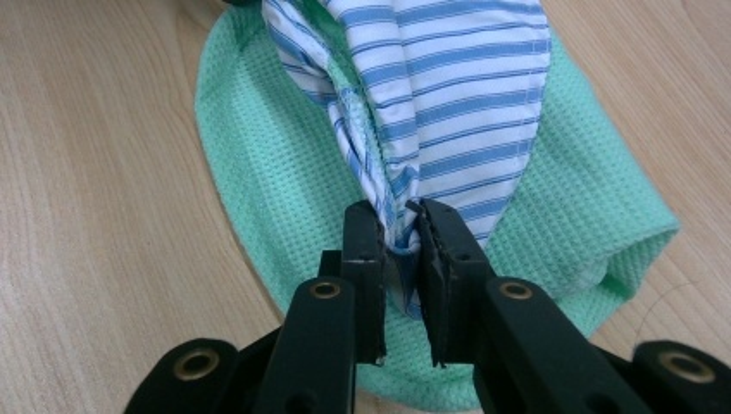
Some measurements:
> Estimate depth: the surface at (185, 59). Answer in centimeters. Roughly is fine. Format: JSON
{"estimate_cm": 14}
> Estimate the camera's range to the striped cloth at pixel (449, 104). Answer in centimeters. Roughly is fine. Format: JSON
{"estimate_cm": 10}
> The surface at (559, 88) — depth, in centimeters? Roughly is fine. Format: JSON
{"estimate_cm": 11}
